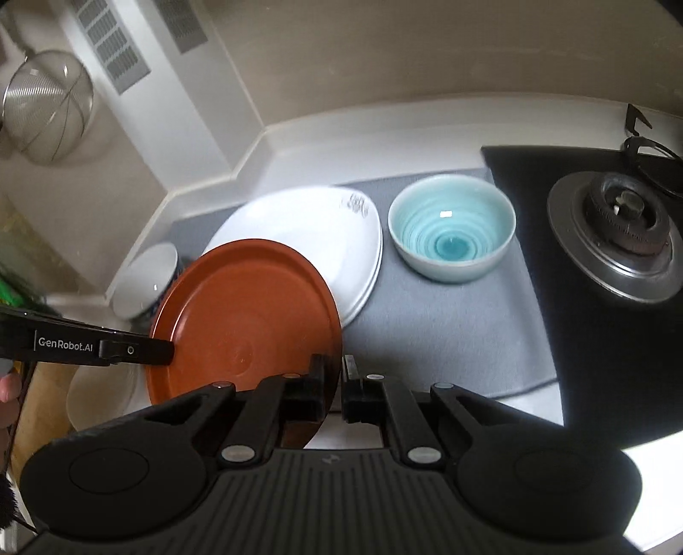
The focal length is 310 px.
The z-distance from the camera to the surface at [126, 340] is 16.7 cm.
The surface at [149, 110] is more remote from the camera than the surface at [276, 251] by 17.7 cm.
The surface at [532, 65] lies at roughly 33.1 cm from the camera.
The surface at [576, 394] is at a depth of 19.0 cm.
Of the surface at [569, 349] and the surface at [151, 347], the one in front from the camera's view is the surface at [151, 347].
Between the surface at [151, 347] and the surface at [576, 394], the distance is 31.5 cm.
Measured in 3D, the distance from the surface at [532, 65] to the surface at [569, 349] is 43.4 cm.
